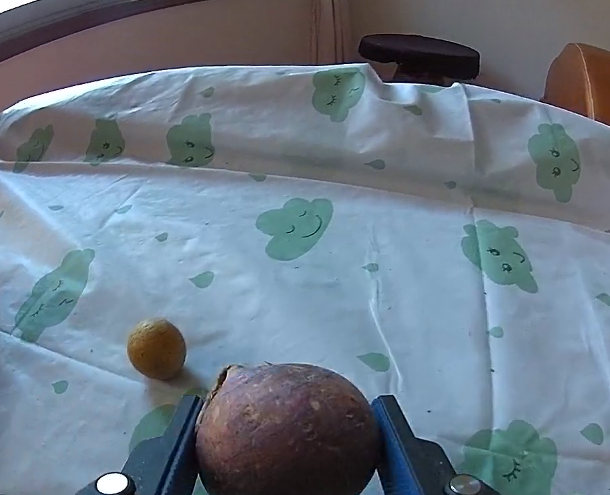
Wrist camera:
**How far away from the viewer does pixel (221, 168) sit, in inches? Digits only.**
12.4

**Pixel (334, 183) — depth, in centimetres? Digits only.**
29.1

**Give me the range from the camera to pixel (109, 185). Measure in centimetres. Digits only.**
30.0

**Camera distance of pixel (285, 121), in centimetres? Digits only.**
30.8

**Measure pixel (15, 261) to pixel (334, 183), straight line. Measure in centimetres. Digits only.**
23.3

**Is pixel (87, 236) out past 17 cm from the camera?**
yes

